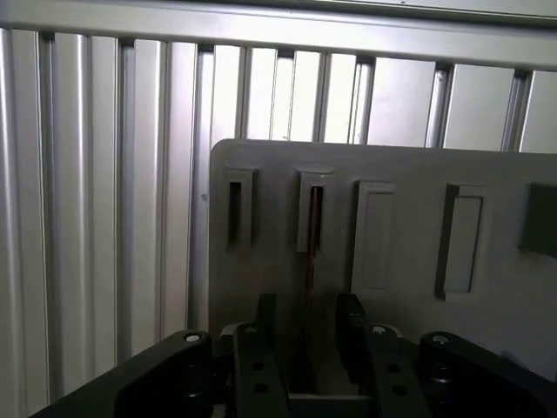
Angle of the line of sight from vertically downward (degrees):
8
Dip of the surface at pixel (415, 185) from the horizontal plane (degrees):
1
